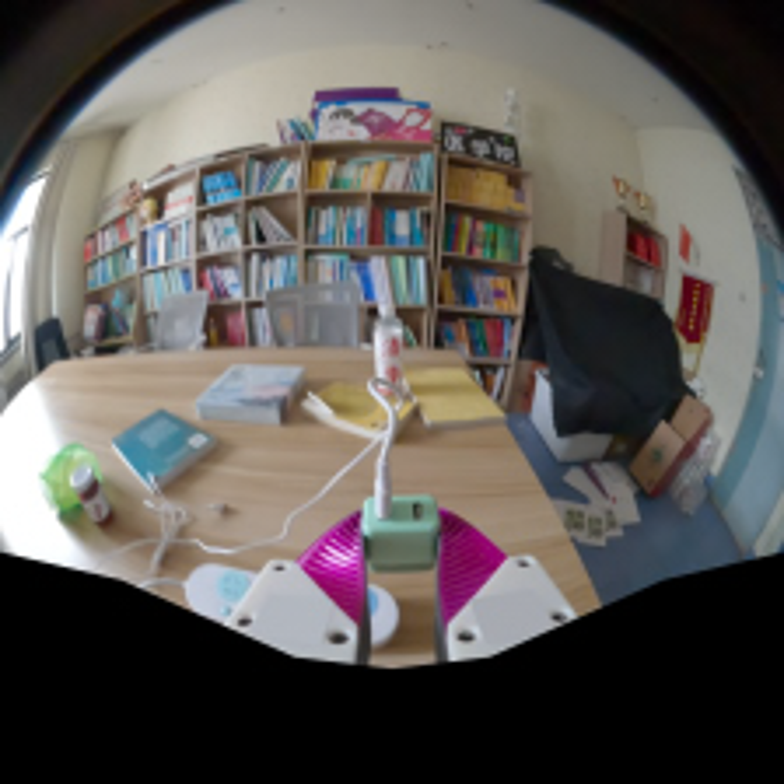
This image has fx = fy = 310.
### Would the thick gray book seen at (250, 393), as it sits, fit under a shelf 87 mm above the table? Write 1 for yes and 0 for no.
1

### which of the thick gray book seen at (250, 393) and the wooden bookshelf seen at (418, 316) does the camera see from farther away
the wooden bookshelf

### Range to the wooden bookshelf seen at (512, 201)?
1648 mm

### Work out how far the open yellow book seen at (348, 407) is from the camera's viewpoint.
619 mm

